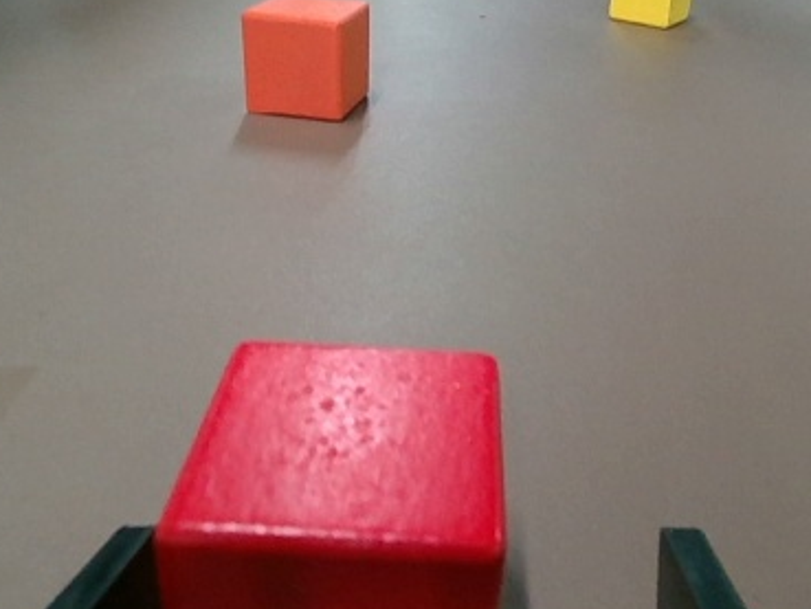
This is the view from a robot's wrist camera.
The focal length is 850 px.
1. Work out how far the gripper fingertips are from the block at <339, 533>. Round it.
5 cm.
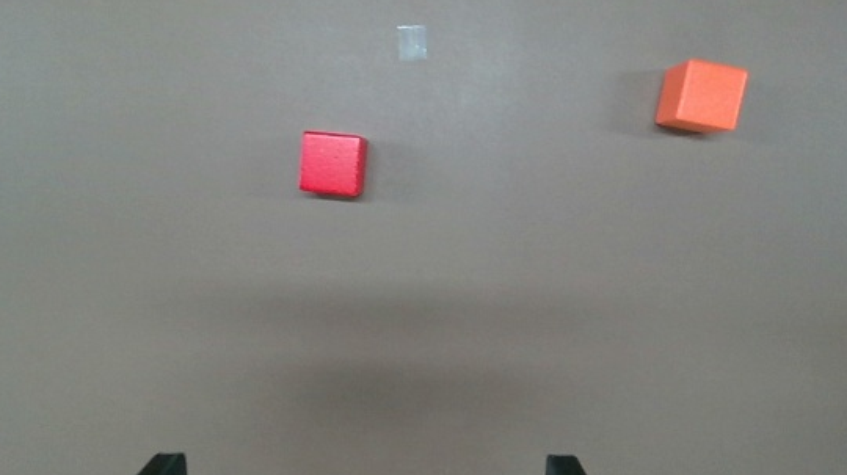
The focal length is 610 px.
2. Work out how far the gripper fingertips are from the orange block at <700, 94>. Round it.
44 cm.
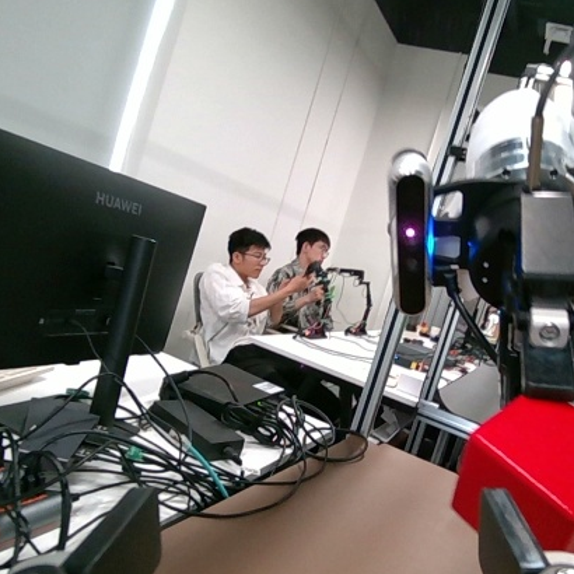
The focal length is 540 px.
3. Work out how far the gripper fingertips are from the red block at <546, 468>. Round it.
13 cm.
